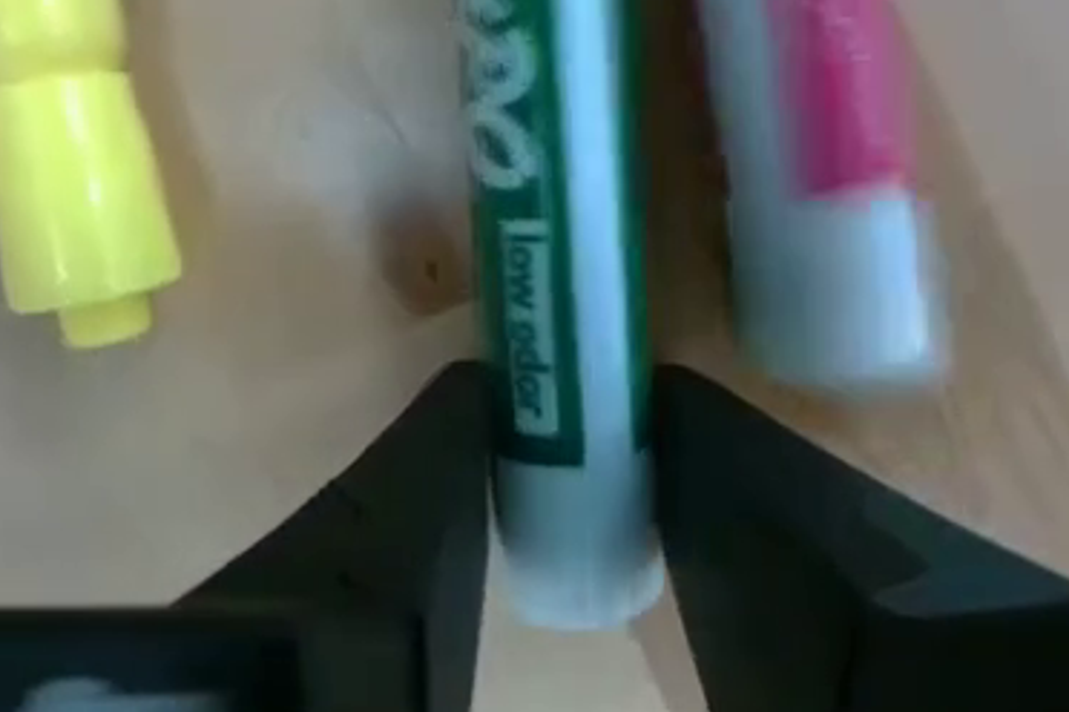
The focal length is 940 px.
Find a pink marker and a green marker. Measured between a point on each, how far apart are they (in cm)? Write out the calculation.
Pink marker: at (806, 58), depth ≈ 7.9 cm
Green marker: at (541, 173), depth ≈ 8.2 cm
Difference in the image plane ≈ 2.4 cm
Depth difference = 8.2 − 7.9 = 0.3 cm
Straight-line distance = √(difference in the image plane² + depth difference²) = √(2.4² + 0.3²) = 2.4 cm
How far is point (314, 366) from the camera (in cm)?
10.6
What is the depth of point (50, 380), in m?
0.109
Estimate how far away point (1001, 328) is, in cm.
9.9
